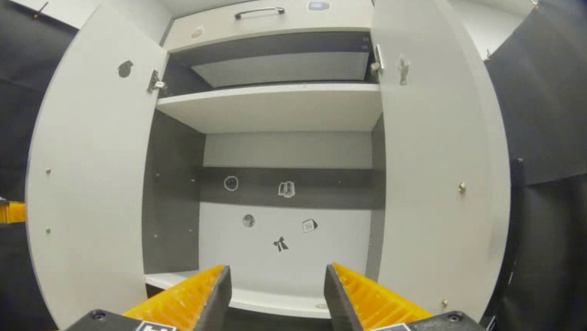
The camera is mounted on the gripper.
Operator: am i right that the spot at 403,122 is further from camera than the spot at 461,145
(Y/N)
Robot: Y
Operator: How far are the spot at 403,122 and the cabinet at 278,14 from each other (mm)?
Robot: 414mm
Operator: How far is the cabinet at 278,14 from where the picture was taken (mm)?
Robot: 464mm
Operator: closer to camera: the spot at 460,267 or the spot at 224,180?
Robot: the spot at 460,267
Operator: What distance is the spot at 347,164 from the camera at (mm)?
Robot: 663mm
